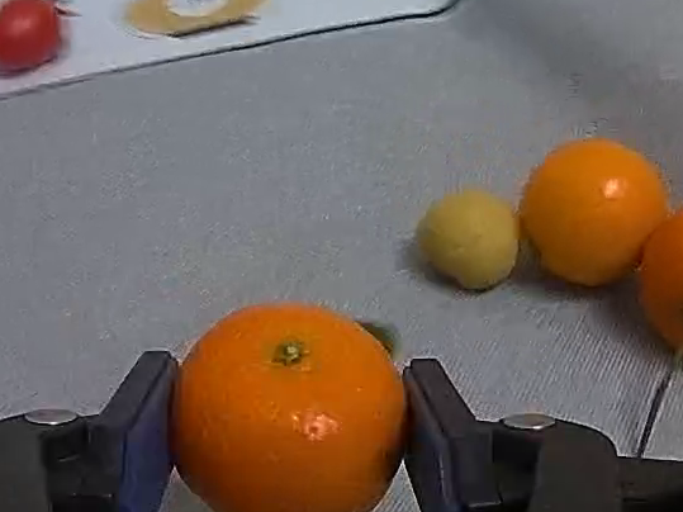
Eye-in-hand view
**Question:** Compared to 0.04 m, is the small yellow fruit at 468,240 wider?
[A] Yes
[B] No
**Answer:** [B]

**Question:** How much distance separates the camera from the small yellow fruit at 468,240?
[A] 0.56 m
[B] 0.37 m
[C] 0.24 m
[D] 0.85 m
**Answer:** [C]

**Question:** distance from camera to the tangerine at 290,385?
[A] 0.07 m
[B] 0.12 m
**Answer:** [B]

